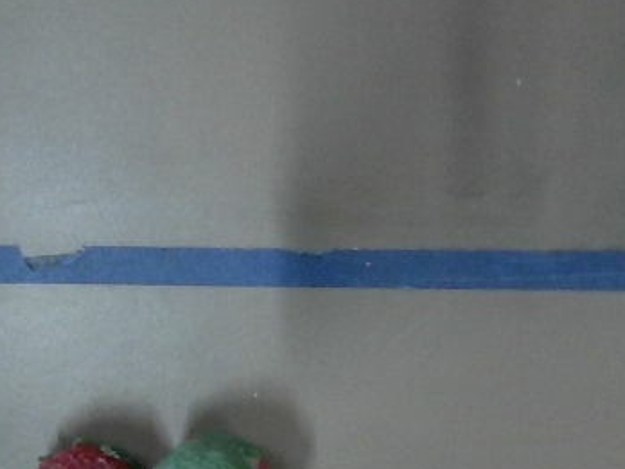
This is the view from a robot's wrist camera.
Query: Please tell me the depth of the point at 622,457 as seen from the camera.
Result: 0.212 meters
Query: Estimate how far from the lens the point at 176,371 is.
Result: 0.207 meters
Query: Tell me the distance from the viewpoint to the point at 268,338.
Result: 0.203 meters
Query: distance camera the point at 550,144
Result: 0.186 meters
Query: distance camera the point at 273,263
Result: 0.196 meters
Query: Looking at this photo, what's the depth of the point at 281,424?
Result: 0.211 meters
